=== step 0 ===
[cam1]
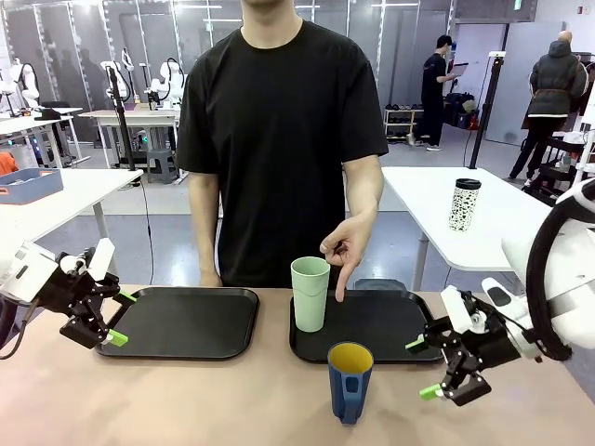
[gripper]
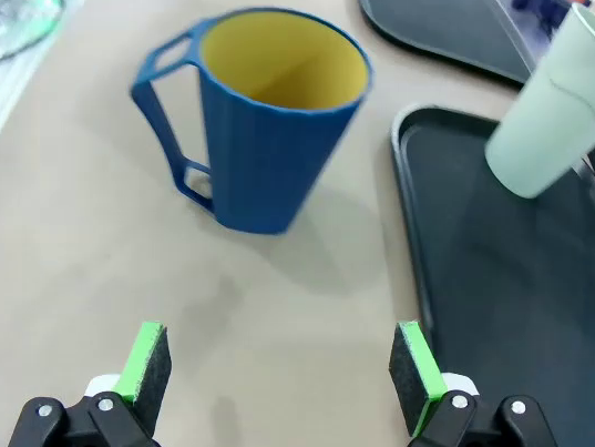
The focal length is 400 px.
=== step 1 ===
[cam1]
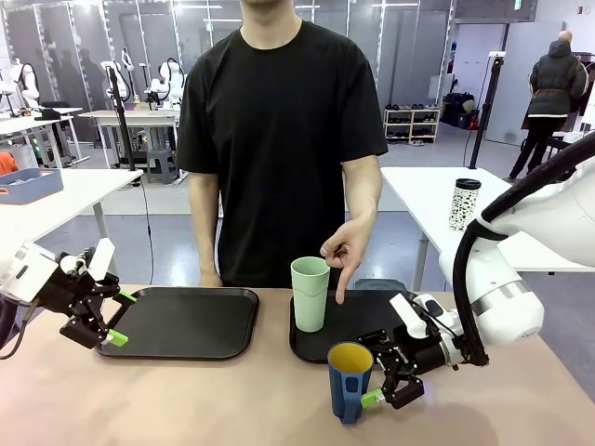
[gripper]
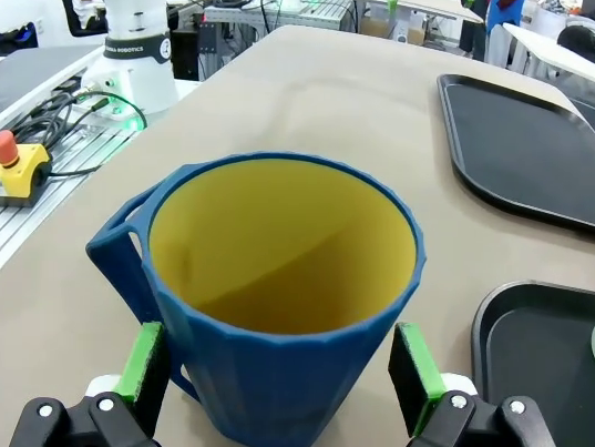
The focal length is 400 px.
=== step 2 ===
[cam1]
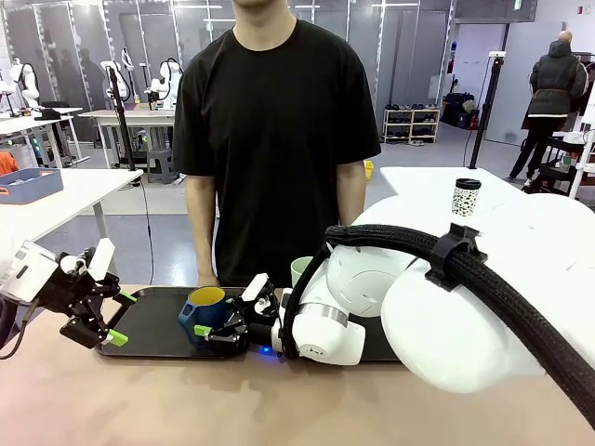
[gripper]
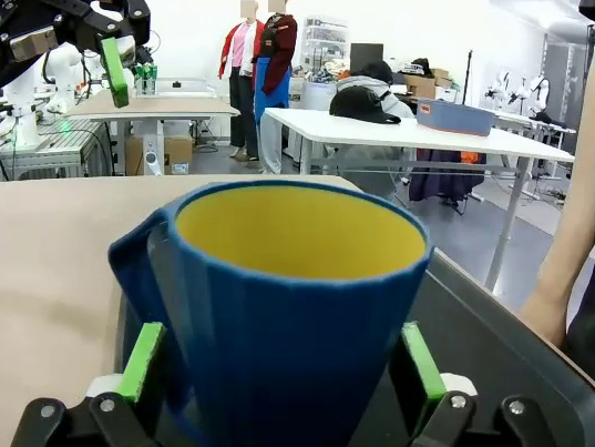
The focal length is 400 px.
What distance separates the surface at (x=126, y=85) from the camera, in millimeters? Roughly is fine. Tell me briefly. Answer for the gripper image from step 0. 288 millimetres or so.
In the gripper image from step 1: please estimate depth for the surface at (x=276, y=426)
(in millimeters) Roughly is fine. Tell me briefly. Estimated at 127 millimetres.
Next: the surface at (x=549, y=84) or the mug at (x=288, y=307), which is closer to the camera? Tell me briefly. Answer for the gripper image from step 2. The mug at (x=288, y=307), by the look of it.
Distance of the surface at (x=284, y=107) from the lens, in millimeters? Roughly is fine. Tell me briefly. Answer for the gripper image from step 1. 443 millimetres from the camera.
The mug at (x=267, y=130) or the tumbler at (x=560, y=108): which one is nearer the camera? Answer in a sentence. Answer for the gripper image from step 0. The mug is closer to the camera.
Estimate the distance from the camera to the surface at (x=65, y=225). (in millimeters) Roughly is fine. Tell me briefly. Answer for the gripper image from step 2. 369 millimetres from the camera.
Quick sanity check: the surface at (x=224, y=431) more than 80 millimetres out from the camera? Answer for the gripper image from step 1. Yes.
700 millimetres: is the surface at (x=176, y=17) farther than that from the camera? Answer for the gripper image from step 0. No.
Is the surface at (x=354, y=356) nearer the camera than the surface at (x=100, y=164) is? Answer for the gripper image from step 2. Yes.
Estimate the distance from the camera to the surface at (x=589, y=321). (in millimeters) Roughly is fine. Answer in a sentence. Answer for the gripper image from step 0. That's 271 millimetres.
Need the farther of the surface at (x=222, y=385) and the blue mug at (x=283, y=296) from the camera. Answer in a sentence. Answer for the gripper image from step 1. My answer is the blue mug at (x=283, y=296).
